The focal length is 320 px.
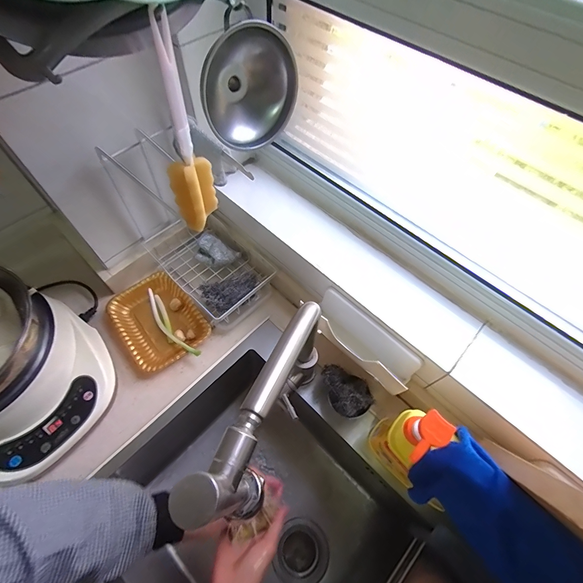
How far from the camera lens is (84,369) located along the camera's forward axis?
0.54 m

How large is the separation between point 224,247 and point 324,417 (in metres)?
0.39

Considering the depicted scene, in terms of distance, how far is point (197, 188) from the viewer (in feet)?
1.16

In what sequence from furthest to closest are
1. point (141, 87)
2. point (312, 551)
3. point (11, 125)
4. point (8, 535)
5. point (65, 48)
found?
point (312, 551), point (141, 87), point (11, 125), point (8, 535), point (65, 48)

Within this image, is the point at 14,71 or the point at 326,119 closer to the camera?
the point at 14,71

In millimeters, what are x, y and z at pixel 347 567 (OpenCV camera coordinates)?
(108, 529, 614)

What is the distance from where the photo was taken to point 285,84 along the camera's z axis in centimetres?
36.7

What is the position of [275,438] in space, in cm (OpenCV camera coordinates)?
(-3.6, 32.6, 70.7)

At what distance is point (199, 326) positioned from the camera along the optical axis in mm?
614

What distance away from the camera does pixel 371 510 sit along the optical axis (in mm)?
648

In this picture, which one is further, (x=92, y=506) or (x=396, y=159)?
(x=396, y=159)

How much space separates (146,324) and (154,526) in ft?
1.14

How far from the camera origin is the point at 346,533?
0.64 m

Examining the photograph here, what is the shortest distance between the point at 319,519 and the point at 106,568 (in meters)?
0.43

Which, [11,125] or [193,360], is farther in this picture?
[193,360]

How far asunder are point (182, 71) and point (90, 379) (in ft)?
1.66

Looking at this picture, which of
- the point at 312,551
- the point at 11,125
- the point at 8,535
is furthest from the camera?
the point at 312,551

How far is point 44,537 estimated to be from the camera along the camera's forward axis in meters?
0.33

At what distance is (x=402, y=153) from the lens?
83.3 cm

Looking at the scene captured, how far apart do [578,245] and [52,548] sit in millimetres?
1066

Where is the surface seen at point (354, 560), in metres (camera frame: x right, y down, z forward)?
(0.120, 0.517, 0.617)

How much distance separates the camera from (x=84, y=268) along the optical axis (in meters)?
0.76
